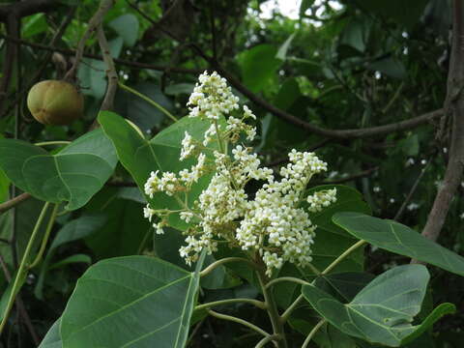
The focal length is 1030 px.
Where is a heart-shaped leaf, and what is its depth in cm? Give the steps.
Pixel: (157, 156)
Edges: (104, 111), (197, 195)
Apparent span = √((197 - 104)² + (195 - 111)²) = 125 px
True span ≈ 10.7 cm
Depth = focal length · true span / apparent span = 1030 · 10.7 / 125 = 88.2 cm
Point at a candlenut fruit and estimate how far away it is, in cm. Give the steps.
Pixel: (55, 102)
Edges: (27, 98), (83, 106)
Apparent span = √((83 - 27)² + (106 - 98)²) = 57 px
True span ≈ 5.4 cm
Depth = focal length · true span / apparent span = 1030 · 5.4 / 57 = 97.6 cm
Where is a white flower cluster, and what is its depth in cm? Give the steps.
Pixel: (229, 194)
Edges: (188, 101), (303, 266)
Apparent span = √((303 - 188)² + (266 - 101)²) = 201 px
True span ≈ 14.8 cm
Depth = focal length · true span / apparent span = 1030 · 14.8 / 201 = 75.8 cm
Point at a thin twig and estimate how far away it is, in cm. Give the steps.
Pixel: (312, 127)
Edges: (190, 45), (440, 115)
Apparent span = √((440 - 190)² + (115 - 45)²) = 260 px
True span ≈ 30.3 cm
Depth = focal length · true span / apparent span = 1030 · 30.3 / 260 = 120.0 cm
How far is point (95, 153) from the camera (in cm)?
87.2
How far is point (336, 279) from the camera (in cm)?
81.6
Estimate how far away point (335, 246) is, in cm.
87.4
